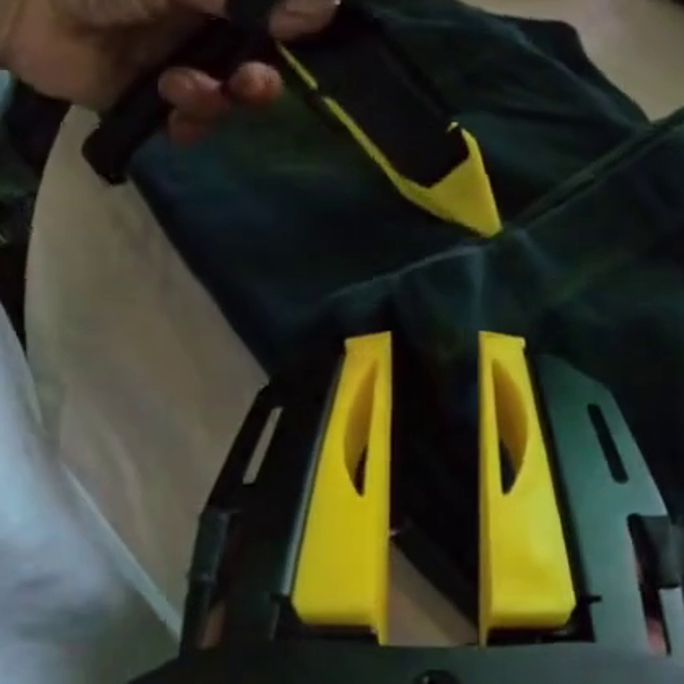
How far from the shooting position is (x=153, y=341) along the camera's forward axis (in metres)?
0.27

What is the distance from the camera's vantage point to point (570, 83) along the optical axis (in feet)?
0.94

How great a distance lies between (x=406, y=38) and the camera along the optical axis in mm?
329

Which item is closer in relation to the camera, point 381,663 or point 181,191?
point 381,663

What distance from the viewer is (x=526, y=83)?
0.30m

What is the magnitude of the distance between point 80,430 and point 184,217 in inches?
5.77

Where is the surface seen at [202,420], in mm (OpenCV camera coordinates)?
(-77, 42, 246)

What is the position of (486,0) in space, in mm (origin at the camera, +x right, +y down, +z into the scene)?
(144, -384, 409)

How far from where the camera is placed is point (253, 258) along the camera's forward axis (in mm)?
267

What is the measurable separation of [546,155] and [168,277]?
26.1 cm

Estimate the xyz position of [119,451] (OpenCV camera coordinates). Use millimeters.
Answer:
(-129, 61, 244)

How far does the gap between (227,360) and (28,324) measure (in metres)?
0.17

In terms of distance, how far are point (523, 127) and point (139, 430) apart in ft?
1.04

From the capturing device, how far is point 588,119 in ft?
0.90

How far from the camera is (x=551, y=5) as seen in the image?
15.77 inches

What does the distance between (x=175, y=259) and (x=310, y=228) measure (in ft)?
0.31

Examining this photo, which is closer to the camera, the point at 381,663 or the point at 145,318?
the point at 381,663

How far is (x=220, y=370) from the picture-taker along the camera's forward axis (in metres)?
0.26

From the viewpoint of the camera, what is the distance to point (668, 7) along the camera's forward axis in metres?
0.40

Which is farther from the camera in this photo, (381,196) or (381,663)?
(381,196)

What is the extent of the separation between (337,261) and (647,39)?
1.509ft
